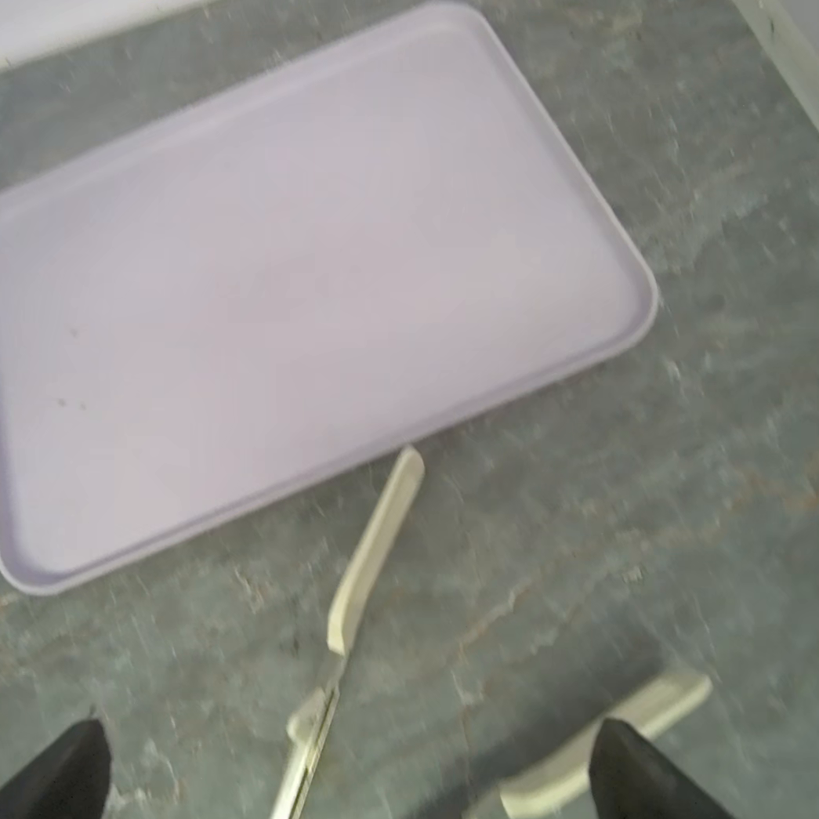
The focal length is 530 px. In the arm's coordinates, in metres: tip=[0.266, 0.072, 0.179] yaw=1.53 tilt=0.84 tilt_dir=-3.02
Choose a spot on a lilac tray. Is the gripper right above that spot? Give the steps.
Lilac tray: pixel (342, 256)
Going straight down, the gripper lands at: (403, 693)
Error right in the picture: about -0.027 m
Error up in the picture: about 0.230 m
Picture right, in the arm's axes = (cos(yaw), sin(yaw)) = (cos(1.53), sin(1.53)) = (0.041, 0.999)
Picture up, in the arm's axes = (-sin(yaw), cos(yaw)) = (-0.999, 0.041)
Move = error right * picture right + error up * picture up = -0.027 * (0.041, 0.999) + 0.230 * (-0.999, 0.041) = (-0.231, -0.018) m
Goal = tip + move = (0.266, 0.072) + (-0.231, -0.018) = (0.035, 0.054) m
Distance to move = sqrt((-0.231)^2 + (-0.018)^2) = 0.232 m
Lined up (within 0.02 m)? 0.232 >= 0.02, so no
